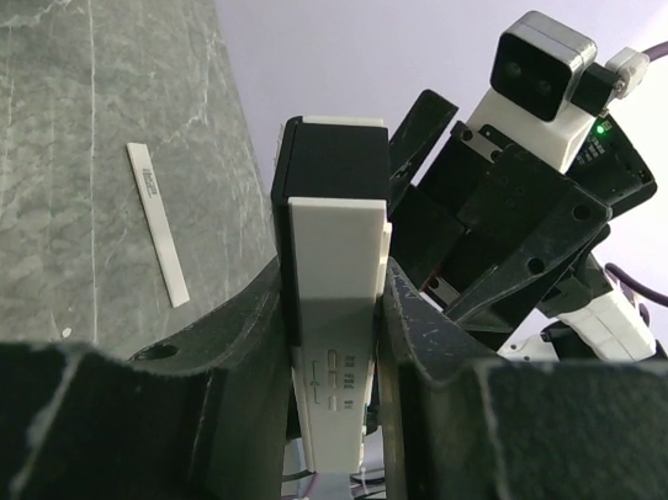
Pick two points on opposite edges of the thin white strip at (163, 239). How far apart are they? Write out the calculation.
Actual size: about 15.0 cm
Opposite edges: (136, 145), (181, 303)
Apparent size = sqrt((181 - 136)^2 + (303 - 145)^2) = 164 px
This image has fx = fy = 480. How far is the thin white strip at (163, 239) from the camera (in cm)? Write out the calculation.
Depth = focal length * actual size / apparent size = 480 * 15.0 / 164 = 43.9 cm
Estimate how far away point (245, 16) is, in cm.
84.2
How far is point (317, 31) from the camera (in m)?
0.829
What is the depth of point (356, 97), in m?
0.823
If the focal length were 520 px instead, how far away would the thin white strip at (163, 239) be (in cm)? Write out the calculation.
Depth = focal length * actual size / apparent size = 520 * 15.0 / 164 = 47.6 cm
